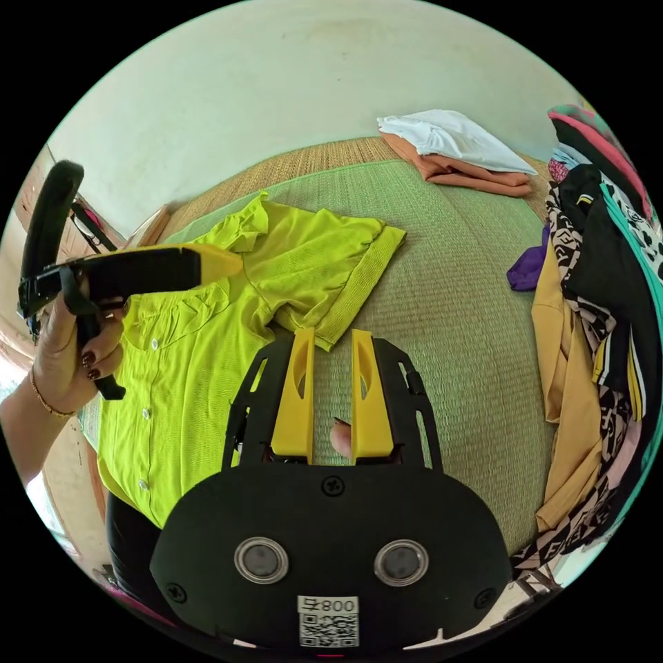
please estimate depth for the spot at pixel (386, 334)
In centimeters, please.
Approximately 18.7 centimeters
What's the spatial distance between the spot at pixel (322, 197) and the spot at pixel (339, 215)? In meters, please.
Approximately 0.079 meters
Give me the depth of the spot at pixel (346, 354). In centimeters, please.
Approximately 18.9 centimeters
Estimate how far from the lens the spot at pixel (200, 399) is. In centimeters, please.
Approximately 20.1 centimeters
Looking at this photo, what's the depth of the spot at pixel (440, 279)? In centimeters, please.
Approximately 19.3 centimeters
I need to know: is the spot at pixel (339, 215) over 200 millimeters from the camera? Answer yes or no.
Yes
